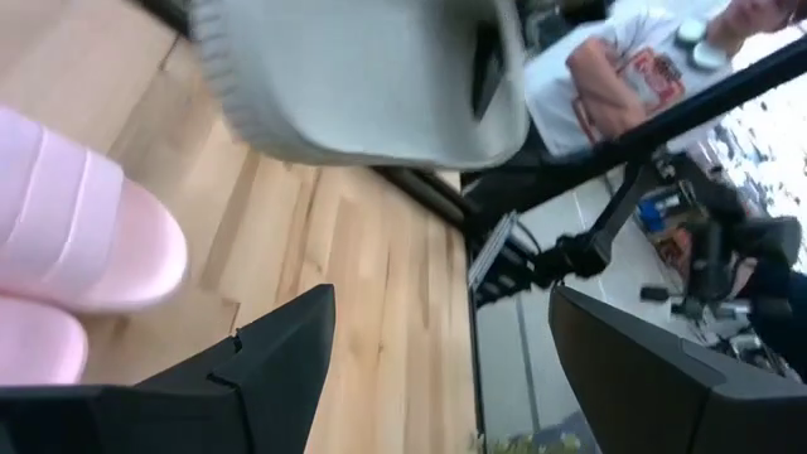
How far is the pink slide at pixel (93, 247) laterally from where the fingertips are, in millimetres?
It's 194 mm to the left.
how far forward must the claw go to be level with the pink slide at pixel (93, 247)
Use millimetres.
121 mm forward.
